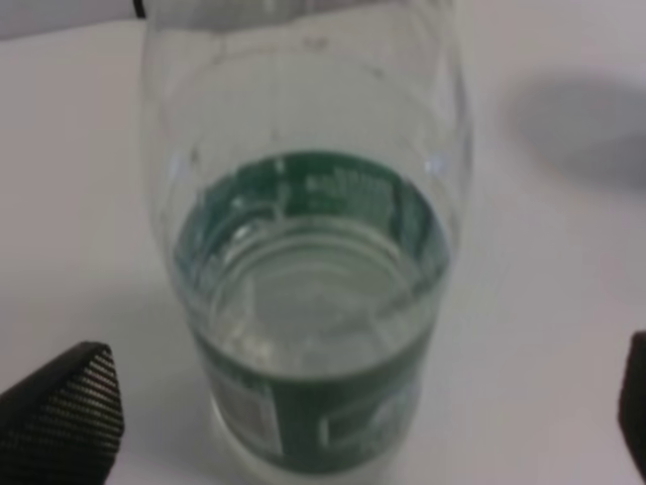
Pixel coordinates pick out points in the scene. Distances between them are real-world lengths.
Straight-line distance, point (498, 115) to point (490, 268): 8.4 cm.
The depth of point (78, 55) is 25.8 cm.
The estimated depth of point (498, 115) from the camera is 24.2 cm.
The camera sees point (87, 83) at a depth of 24.1 cm.
The camera depth at point (231, 470) is 13.6 cm.
The range from the camera to point (118, 333) is 15.7 cm.
Measured from the camera, point (26, 108) is 22.5 cm away.
